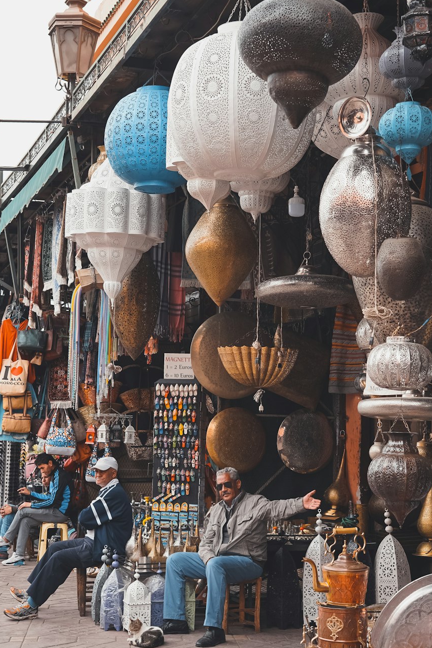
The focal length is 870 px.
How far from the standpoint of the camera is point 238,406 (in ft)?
22.1

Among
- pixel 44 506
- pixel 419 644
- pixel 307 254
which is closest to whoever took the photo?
pixel 419 644

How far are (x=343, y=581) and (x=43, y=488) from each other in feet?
18.2

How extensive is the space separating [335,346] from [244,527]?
1.48 metres

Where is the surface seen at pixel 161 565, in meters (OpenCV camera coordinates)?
(-0.36, 1.59, 5.74)

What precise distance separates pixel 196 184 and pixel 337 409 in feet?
10.4

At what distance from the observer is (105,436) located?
7.90 meters

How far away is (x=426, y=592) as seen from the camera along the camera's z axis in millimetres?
2872

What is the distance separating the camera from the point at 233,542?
18.0 feet

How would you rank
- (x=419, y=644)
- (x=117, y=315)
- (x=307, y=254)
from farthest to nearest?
(x=117, y=315)
(x=307, y=254)
(x=419, y=644)

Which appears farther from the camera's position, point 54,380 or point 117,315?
point 54,380

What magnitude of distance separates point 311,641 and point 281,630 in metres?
2.23

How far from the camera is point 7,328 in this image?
9285 millimetres

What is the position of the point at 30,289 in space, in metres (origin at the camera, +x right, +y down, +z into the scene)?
(-1.76, -0.32, 8.22)

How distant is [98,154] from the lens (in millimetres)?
6561

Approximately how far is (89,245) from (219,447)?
198 cm

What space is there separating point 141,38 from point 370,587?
3509 mm

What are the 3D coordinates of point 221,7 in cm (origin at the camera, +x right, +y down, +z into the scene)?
(3, -164, 448)

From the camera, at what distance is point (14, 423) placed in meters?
9.16

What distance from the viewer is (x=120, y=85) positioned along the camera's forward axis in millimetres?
5437

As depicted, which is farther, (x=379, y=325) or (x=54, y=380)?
(x=54, y=380)

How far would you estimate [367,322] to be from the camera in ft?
12.6
